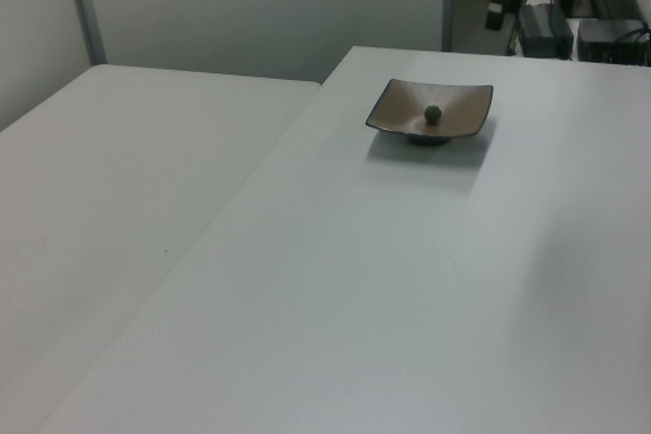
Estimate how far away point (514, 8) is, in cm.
114.6
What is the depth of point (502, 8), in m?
1.062
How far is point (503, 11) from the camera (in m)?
1.062
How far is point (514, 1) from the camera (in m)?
1.141
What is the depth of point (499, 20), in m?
1.071
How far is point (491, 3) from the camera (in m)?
1.057
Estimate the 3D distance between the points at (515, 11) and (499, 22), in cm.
9.3
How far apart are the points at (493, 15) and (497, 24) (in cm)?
1.3
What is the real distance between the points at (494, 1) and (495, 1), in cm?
0.2
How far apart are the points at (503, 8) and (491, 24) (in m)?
0.025
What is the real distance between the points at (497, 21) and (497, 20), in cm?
0.2
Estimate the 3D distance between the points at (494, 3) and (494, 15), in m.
0.016
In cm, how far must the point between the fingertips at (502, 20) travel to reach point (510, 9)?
4.4
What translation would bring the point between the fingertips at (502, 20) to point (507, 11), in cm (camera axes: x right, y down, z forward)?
1.6, -2.3, 3.4
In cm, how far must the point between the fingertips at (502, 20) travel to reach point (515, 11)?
4.4
